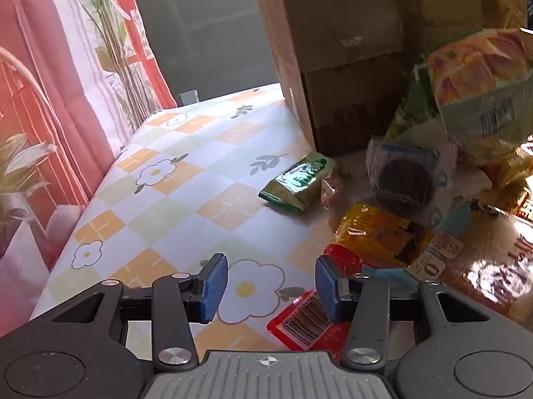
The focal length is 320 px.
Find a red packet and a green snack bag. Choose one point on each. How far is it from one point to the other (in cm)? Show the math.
Red packet: pixel (303, 327), depth ≈ 17.7 cm
Green snack bag: pixel (293, 190), depth ≈ 26.9 cm
Difference across the image ≈ 8.1 cm
Depth difference = 26.9 − 17.7 = 9.2 cm
Distance = √(difference across the image² + depth difference²) = √(8.1² + 9.2²) = 12.3 cm
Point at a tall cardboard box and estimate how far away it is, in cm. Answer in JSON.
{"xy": [353, 1], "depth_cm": 23.3}
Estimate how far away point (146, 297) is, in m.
0.093
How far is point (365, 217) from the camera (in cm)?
22.6
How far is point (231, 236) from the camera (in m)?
0.266
